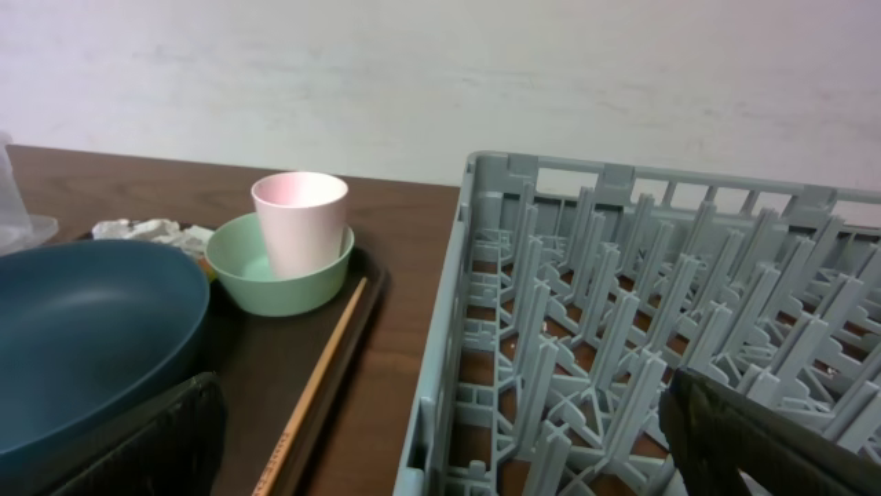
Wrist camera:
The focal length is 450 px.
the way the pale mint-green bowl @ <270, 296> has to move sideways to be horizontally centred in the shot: right.
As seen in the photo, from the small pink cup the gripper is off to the right.
